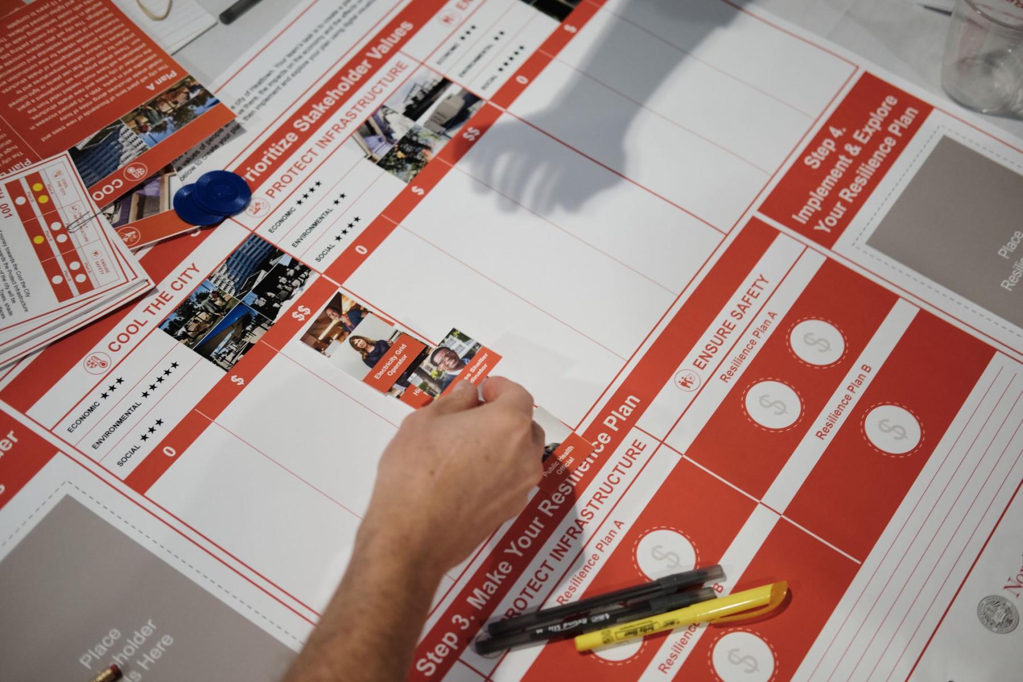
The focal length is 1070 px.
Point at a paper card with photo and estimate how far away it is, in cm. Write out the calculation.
Pixel: (378, 354)
Endpoints: (328, 345), (419, 361)
Size in the image = √((419 - 328)² + (361 - 345)²) = 92 px
True size ≈ 6.2 cm
Distance = focal length × true size / size in the image = 1070 × 6.2 / 92 = 72.1 cm
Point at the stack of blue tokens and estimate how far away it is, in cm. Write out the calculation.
Pixel: (212, 198)
Endpoints: (174, 209), (248, 186)
Size in the image = √((248 - 174)² + (209 - 186)²) = 77 px
True size ≈ 5.5 cm
Distance = focal length × true size / size in the image = 1070 × 5.5 / 77 = 76.4 cm
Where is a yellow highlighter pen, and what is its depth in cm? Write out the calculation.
Pixel: (691, 615)
Endpoints: (575, 642), (786, 593)
Size in the image = √((786 - 575)² + (642 - 593)²) = 217 px
True size ≈ 13.4 cm
Distance = focal length × true size / size in the image = 1070 × 13.4 / 217 = 66.1 cm
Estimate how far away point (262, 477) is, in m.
0.698
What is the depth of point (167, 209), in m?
0.774
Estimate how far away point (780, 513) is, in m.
0.693
